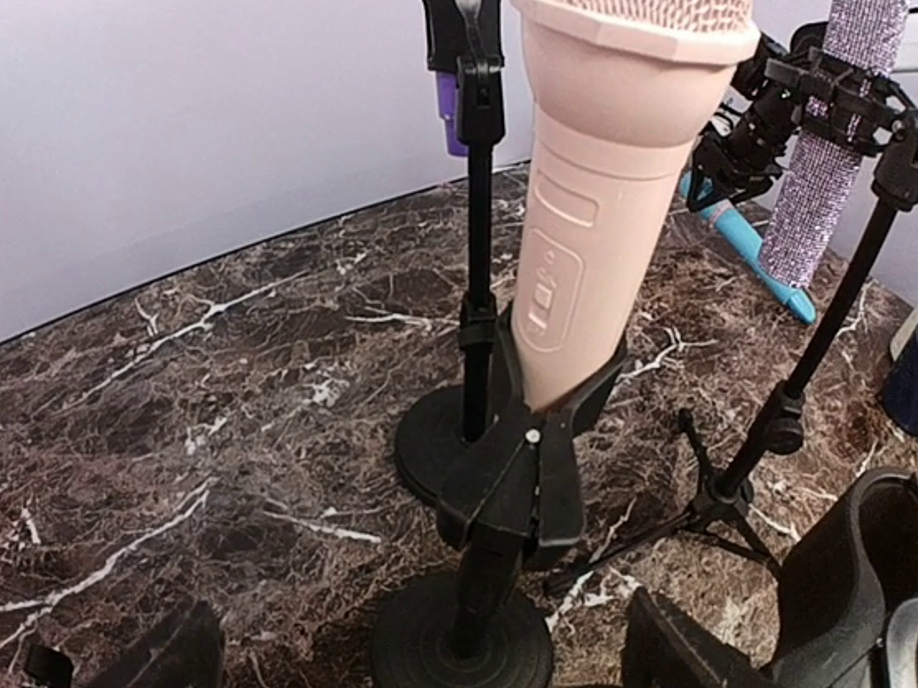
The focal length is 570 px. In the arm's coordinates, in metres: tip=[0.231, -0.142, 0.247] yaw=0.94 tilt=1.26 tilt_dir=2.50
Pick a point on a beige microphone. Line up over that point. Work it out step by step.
Beige microphone: at (638, 22)
Spot straight below the gripper: below the picture
Error right in the picture ≈ 0.033 m
Error up in the picture ≈ 0.058 m
Picture right, in the arm's axes = (cos(yaw), sin(yaw)) = (cos(0.94), sin(0.94)) = (0.590, 0.808)
Picture up, in the arm's axes = (-sin(yaw), cos(yaw)) = (-0.808, 0.590)
Move = error right * picture right + error up * picture up = 0.033 * (0.590, 0.808) + 0.058 * (-0.808, 0.590) = (-0.027, 0.061) m
Target = tip + move = (0.231, -0.142) + (-0.027, 0.061) = (0.204, -0.081) m
Distance to move = sqrt((-0.027)^2 + 0.061^2) = 0.067 m
Lined up before the move (within 0.02 m)? 0.067 >= 0.02, so no
